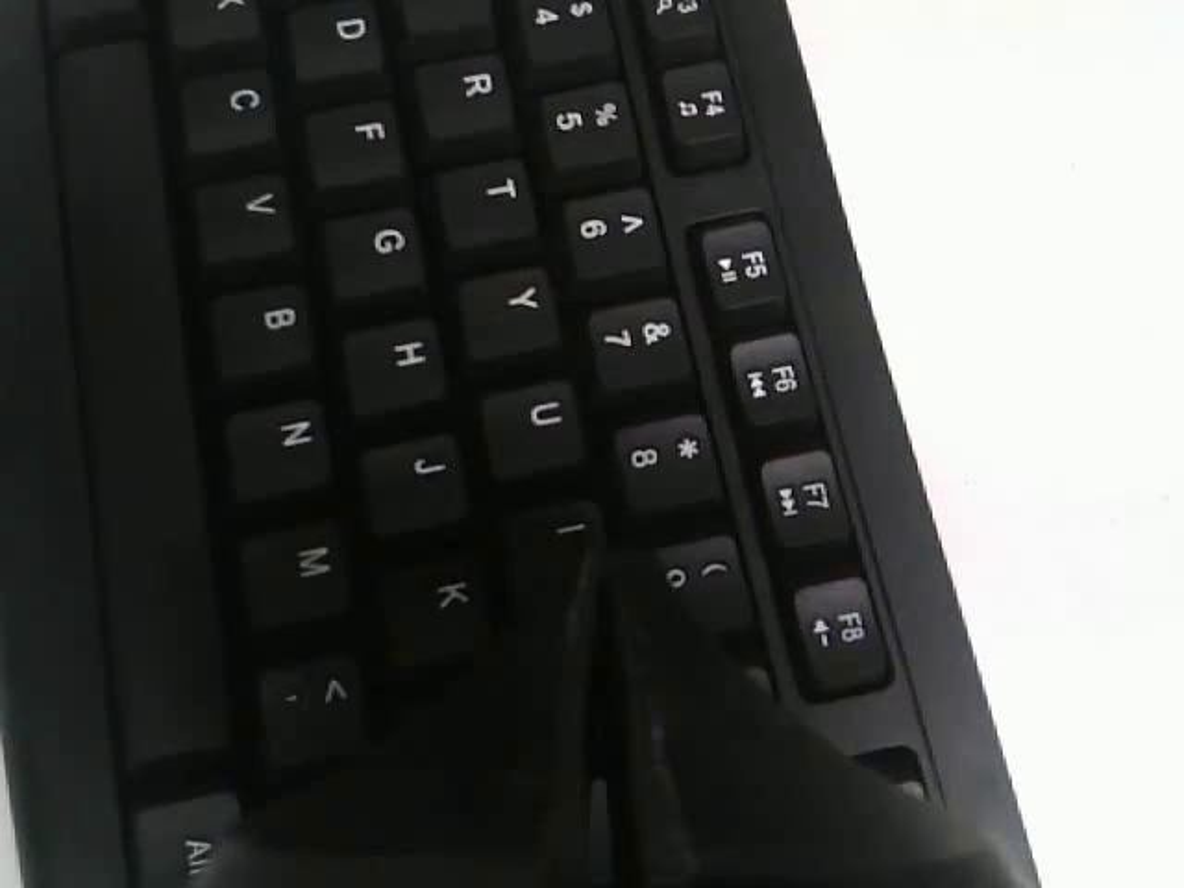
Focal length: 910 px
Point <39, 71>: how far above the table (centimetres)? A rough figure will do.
0
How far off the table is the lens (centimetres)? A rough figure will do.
15
